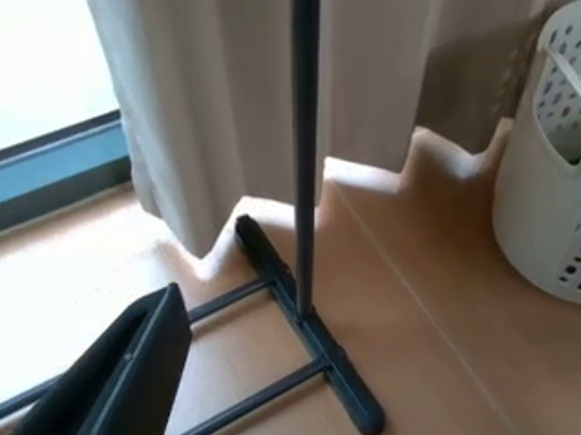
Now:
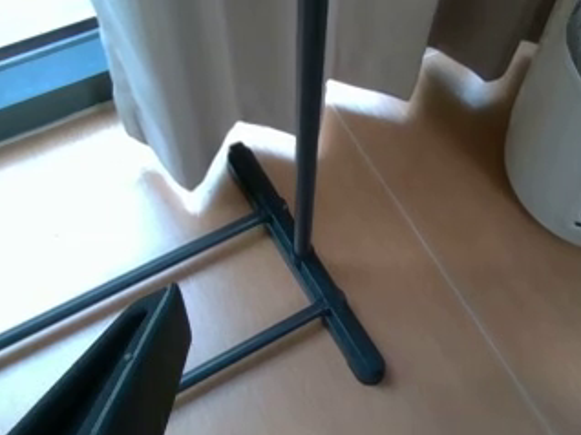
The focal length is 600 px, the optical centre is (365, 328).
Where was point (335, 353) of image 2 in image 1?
[337, 407]
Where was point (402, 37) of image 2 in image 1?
[391, 115]
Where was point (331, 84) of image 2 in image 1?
[329, 161]
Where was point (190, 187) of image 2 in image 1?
[200, 255]
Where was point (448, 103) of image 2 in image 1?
[439, 176]
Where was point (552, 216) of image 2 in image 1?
[539, 274]
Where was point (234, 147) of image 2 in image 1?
[241, 219]
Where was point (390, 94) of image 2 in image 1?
[383, 167]
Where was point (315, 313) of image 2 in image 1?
[317, 368]
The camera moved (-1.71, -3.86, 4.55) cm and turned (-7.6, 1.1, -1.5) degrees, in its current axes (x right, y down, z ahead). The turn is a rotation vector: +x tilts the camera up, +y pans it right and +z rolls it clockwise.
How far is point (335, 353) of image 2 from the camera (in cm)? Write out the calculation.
In image 1: (337, 407)
Lens distortion: small
Without the rotation = (337, 407) rotated by (7.6, -1.1, 1.5) degrees = (325, 326)
Disparity in y = 326 − 353 = -27 px
Pixels from centre = 326 − 328 = -2 px
Depth = (focal length × move down − pixels from centre × move ahead) ÷ disparity = (600 × (-3.86) − (-2) × 4.55) ÷ (-27) = (-2316 − (-9.1)) ÷ (-27) = -2306.9 ÷ (-27) = 85.4 cm
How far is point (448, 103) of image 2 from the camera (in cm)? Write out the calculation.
In image 1: (439, 176)
Lens distortion: small
Without the rotation = (439, 176) rotated by (7.6, -1.1, 1.5) degrees = (435, 90)
Disparity in x = 435 − 448 = -13 px
Pixels from centre = 435 − 365 = 70 px
Depth = (focal length × move right − pixels from centre × move ahead) ÷ disparity = (600 × (-1.71) − 70 × 4.55) ÷ (-13) = (-1026 − 318.5) ÷ (-13) = -1344.5 ÷ (-13) = 103.4 cm
